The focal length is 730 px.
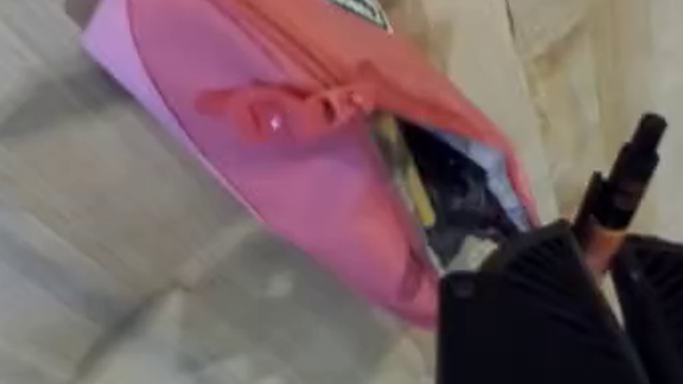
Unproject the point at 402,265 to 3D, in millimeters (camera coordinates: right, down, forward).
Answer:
(27, 32, 317)

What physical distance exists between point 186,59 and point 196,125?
0.04 meters

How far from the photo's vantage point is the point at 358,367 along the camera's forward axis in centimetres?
49.9

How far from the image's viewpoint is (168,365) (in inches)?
15.86

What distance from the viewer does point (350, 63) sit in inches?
8.52

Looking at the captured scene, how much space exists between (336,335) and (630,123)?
242mm

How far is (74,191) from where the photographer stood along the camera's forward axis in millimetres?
308

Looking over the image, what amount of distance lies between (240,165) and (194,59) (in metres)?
0.06

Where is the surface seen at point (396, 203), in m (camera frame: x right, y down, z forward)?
(0.022, 0.004, 0.290)

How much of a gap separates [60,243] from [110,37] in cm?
11.2

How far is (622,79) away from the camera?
442 mm

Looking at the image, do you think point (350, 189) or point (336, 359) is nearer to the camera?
point (350, 189)

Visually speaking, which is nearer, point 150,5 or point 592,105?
point 150,5

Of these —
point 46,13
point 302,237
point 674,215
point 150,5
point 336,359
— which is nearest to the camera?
point 150,5

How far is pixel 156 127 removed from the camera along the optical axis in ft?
1.01

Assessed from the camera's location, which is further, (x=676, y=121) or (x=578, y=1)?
(x=676, y=121)

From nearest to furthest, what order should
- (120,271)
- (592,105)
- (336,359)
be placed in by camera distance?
(120,271) < (592,105) < (336,359)

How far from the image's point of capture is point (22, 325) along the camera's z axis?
0.34 m

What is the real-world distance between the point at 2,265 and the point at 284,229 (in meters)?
0.11

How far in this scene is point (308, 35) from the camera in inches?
8.46

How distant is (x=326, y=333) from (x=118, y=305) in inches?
5.55

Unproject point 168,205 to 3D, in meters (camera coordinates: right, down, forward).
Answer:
(-0.076, 0.006, 0.335)

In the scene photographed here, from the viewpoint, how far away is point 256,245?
1.239 ft
